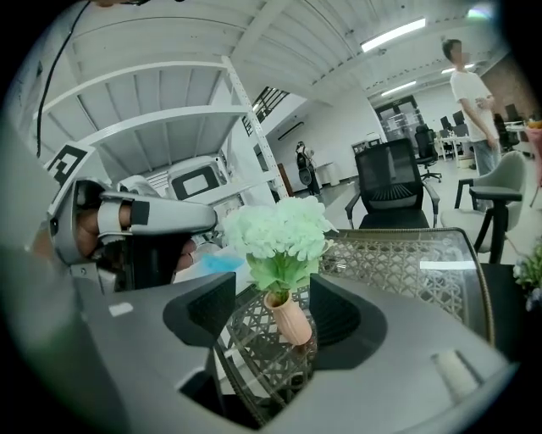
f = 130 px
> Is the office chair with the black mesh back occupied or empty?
The chair is empty.
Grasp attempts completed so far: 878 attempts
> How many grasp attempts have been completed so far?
878 attempts
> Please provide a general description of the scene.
The photo shows an indoor workspace with white walls, ceiling lights, a metal shelving frame and several chairs. In the foreground, a gripper is positioned around a small vase of pale artificial-looking flowers on a table with a woven pattern. A person in a white top is standing in the background on the right.
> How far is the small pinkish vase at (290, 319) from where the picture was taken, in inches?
7.0
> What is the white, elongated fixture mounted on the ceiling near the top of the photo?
A ceiling light.
